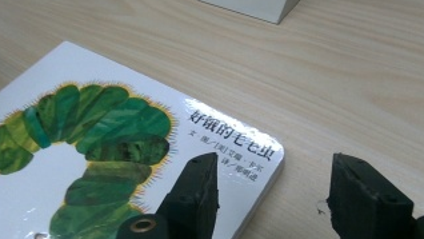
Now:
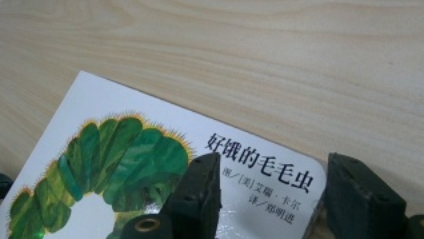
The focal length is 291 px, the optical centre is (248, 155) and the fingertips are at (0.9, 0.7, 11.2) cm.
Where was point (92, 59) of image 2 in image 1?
[83, 33]
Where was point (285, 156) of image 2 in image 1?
[255, 134]
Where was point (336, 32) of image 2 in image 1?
[310, 62]
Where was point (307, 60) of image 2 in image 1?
[286, 75]
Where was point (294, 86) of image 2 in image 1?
[272, 89]
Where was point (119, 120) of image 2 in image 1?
[104, 87]
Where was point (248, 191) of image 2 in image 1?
[222, 155]
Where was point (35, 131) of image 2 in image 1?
out of view
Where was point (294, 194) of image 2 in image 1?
[258, 160]
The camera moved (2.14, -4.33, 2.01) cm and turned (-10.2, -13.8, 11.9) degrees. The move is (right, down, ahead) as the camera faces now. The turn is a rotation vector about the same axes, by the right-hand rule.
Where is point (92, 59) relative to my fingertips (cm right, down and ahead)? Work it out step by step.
In image 1: (83, 33)
Lens distortion: small
With the camera's turn undone = (83, 33) rotated by (10.2, 13.8, -11.9) degrees = (131, 15)
Disparity in y = 15 - 59 = -44 px
Pixels from centre = 15 - 155 = -140 px
Depth = (focal length × move down - pixels from centre × move ahead) / disparity = (291 × (-4.33) - (-140) × 2.01) / (-44) = (-1260.03 - (-281.4)) / (-44) = -978.63 / (-44) = 22.2 cm
Right of the camera = (x - centre x) × depth / focal length = (92 - 248) × 22.2 / 291 = -11.9 cm
Down from the camera = (y - centre y) × depth / focal length = (59 - 155) × 22.2 / 291 = -7.3 cm
From the fingertips = (right, down, depth) - fingertips = (-11.9, -7.3, 22.2) - (0.9, 0.7, 11.2) = (-12.8, -8.0, 11.0) cm
Between the fingers? no
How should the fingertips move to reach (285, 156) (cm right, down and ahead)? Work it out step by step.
In image 1: (255, 134)
Lens distortion: small
With the camera's turn undone = (255, 134) rotated by (10.2, 13.8, -11.9) degrees = (317, 70)
Disparity in y = 70 - 156 = -86 px
Pixels from centre = 70 - 155 = -85 px
Depth = (focal length × move down - pixels from centre × move ahead) / disparity = (291 × (-4.33) - (-85) × 2.01) / (-86) = (-1260.03 - (-170.85)) / (-86) = -1089.18 / (-86) = 12.7 cm
Right of the camera = (x - centre x) × depth / focal length = (285 - 248) × 12.7 / 291 = 1.6 cm
Down from the camera = (y - centre y) × depth / focal length = (156 - 155) × 12.7 / 291 = 0.0 cm
From the fingertips = (right, down, depth) - fingertips = (1.6, 0.0, 12.7) - (0.9, 0.7, 11.2) = (0.7, -0.7, 1.5) cm
Between the fingers? no
